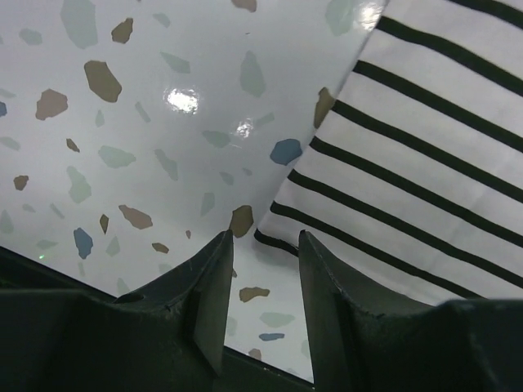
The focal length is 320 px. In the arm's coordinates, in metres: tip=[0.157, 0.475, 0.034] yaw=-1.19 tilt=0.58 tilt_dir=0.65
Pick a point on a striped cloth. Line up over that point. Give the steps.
Striped cloth: pixel (405, 183)
Spot straight below the gripper: (272, 221)
Error right in the image ≈ 0.064 m
Error up in the image ≈ 0.024 m
Image right, in the arm's axes = (cos(yaw), sin(yaw)) = (cos(-1.19), sin(-1.19)) = (0.372, -0.928)
Image up, in the arm's axes = (-sin(yaw), cos(yaw)) = (0.928, 0.372)
Move = error right * image right + error up * image up = 0.064 * (0.372, -0.928) + 0.024 * (0.928, 0.372) = (0.046, -0.050) m
Target = tip + move = (0.157, 0.475) + (0.046, -0.050) = (0.203, 0.425) m
Distance to move = sqrt(0.046^2 + (-0.050)^2) = 0.068 m
Already lined up (within 0.02 m)? 0.068 >= 0.02, so no
